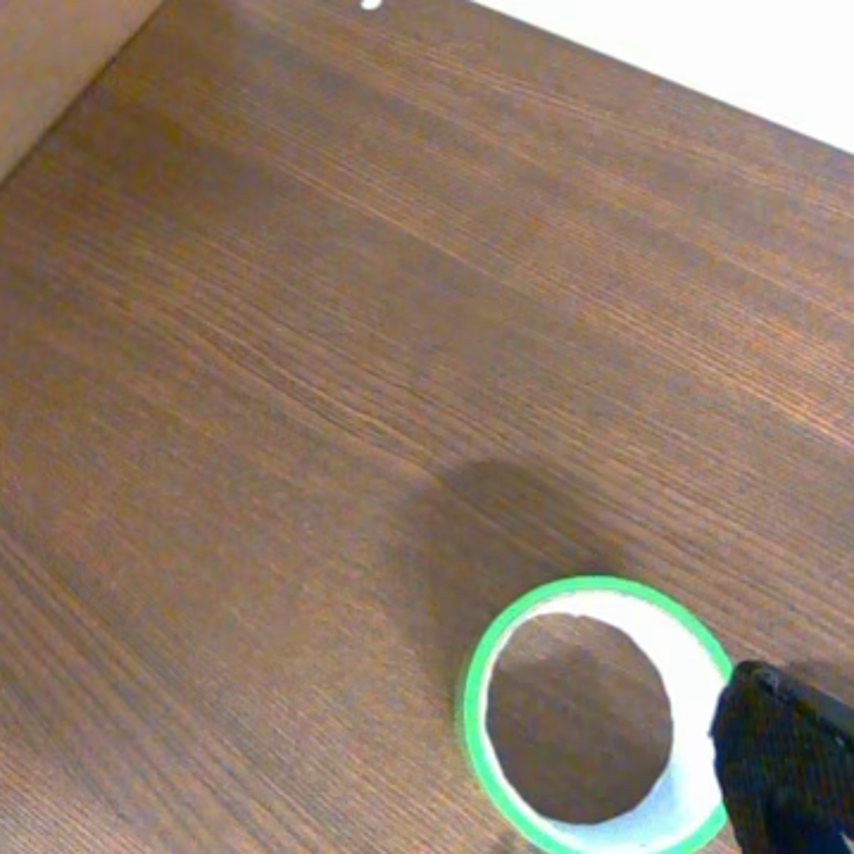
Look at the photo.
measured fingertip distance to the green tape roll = 0.208 meters.
